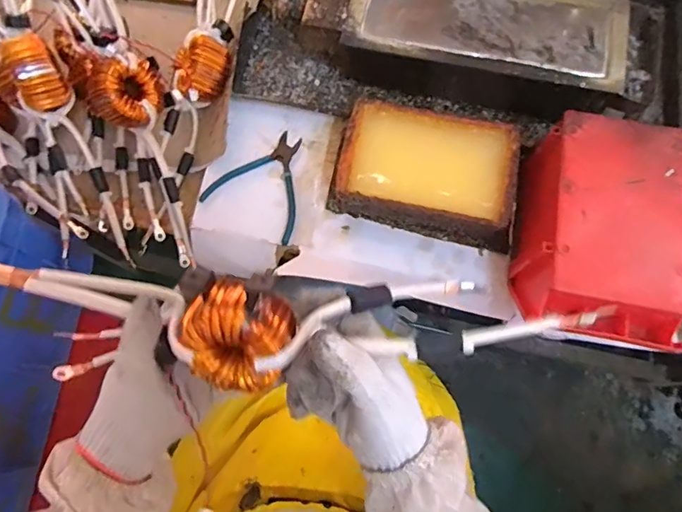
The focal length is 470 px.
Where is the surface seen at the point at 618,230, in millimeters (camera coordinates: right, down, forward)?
(280, -26, 476)

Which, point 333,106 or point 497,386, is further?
point 497,386

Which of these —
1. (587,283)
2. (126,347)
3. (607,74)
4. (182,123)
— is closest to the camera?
(126,347)

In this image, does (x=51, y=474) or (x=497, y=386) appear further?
(x=497, y=386)

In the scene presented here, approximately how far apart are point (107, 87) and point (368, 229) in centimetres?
34.6

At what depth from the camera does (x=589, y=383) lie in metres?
1.265

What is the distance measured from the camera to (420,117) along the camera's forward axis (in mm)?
577

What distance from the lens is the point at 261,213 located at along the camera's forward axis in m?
0.606

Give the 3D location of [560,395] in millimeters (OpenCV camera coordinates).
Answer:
(595, 377, 1276)

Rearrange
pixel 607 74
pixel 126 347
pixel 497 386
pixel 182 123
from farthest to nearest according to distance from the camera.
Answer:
pixel 497 386 → pixel 182 123 → pixel 607 74 → pixel 126 347

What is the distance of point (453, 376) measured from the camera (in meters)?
1.291

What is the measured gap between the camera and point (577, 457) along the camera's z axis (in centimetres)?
124.0

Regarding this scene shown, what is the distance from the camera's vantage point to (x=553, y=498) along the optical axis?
47.53 inches

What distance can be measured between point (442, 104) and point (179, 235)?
390 millimetres

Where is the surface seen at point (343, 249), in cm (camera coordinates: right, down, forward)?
(0.3, -0.9, 59.0)

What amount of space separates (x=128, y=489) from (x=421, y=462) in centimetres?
22.6

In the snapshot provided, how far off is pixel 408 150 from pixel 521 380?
951mm

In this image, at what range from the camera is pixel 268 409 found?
0.505 meters

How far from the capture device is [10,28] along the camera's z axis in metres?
0.569

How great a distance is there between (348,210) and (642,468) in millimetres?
1165

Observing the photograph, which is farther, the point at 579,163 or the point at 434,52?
the point at 434,52

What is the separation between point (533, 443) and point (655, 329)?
89.9 centimetres

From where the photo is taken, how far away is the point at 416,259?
1.922 ft
